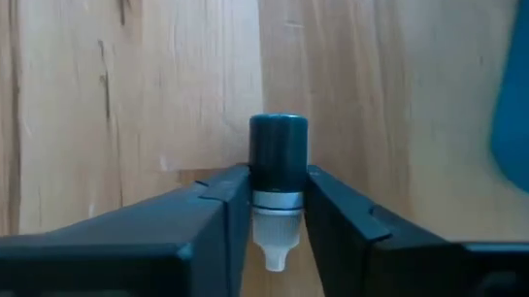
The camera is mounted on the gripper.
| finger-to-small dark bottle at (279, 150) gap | 1.6 centimetres |
